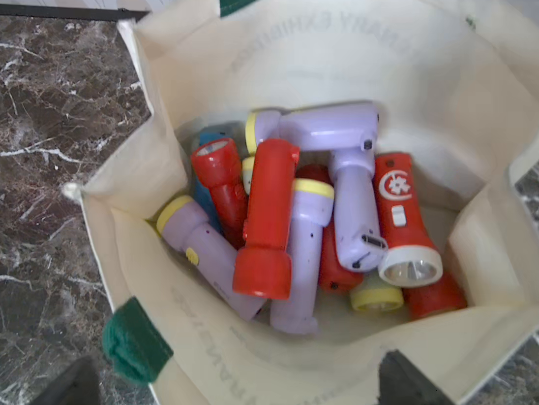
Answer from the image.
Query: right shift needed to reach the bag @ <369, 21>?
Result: yes
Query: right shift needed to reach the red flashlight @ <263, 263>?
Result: yes
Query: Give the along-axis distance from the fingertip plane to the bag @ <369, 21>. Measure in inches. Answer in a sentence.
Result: Looking down the gripper's axis, the fingertips are behind the bag @ <369, 21> by 8.2 inches.
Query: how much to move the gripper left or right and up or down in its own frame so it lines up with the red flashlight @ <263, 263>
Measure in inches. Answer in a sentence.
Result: In the gripper's own frame, pointing the fingers straight at the red flashlight @ <263, 263> calls for a shift of 0.7 inches right and 2.8 inches down.
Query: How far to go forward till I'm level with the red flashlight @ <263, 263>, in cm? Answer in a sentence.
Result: In the gripper's forward direction, the gap from the tips to the red flashlight @ <263, 263> measures 13.3 centimetres.
